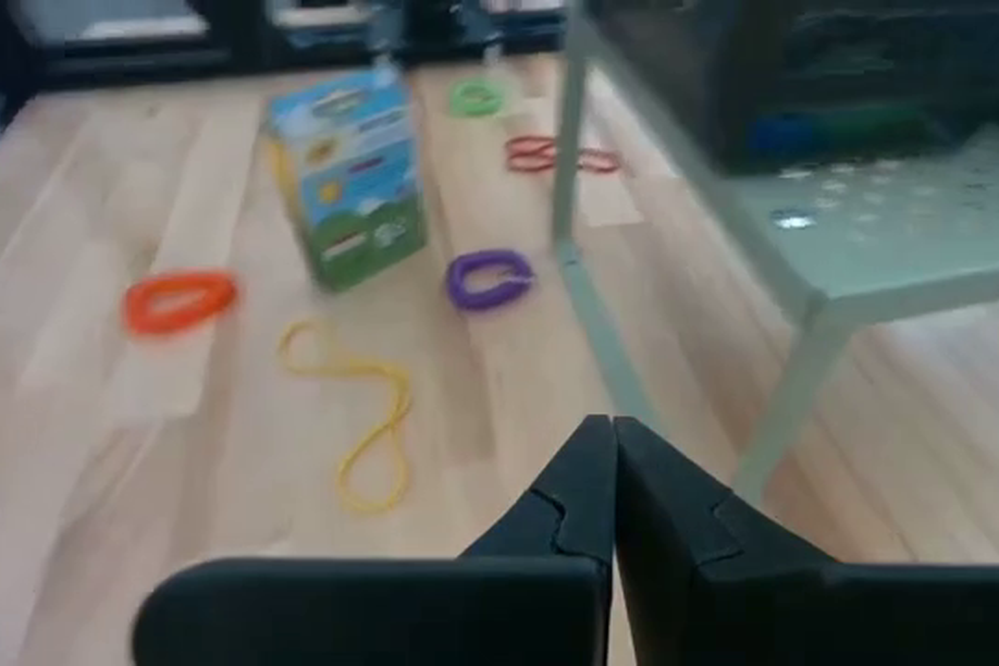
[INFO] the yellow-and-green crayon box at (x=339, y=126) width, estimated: 7 cm
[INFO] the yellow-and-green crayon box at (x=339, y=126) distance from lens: 31 cm
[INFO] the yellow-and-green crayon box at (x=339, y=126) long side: 11 cm
